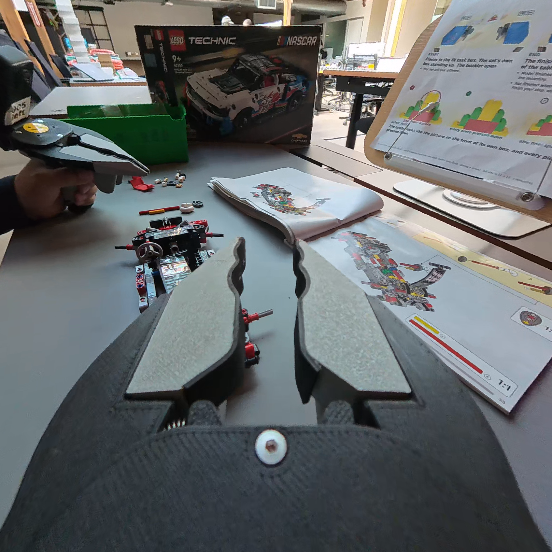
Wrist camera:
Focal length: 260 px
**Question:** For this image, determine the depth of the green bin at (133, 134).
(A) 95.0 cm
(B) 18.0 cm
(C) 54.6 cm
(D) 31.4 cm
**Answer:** (C)

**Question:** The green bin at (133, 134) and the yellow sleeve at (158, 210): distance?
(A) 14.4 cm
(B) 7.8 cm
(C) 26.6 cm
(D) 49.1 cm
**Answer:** (C)

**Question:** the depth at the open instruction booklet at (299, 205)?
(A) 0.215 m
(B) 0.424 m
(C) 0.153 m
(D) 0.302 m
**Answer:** (B)

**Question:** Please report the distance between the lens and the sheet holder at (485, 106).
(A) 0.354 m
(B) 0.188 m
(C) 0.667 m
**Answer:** (A)

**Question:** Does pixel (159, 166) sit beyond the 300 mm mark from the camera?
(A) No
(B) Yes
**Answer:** (B)

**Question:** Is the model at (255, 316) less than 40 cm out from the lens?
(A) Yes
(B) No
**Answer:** (A)

